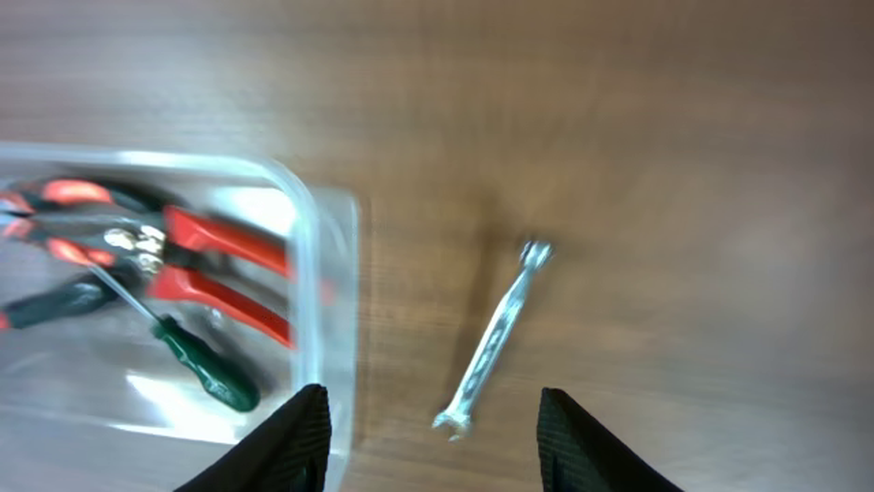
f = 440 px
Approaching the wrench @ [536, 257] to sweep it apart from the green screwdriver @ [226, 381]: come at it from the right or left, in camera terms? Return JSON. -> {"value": "left"}
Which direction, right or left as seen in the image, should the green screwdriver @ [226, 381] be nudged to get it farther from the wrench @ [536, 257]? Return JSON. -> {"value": "left"}
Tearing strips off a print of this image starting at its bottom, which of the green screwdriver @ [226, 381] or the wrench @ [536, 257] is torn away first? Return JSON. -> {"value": "the green screwdriver"}
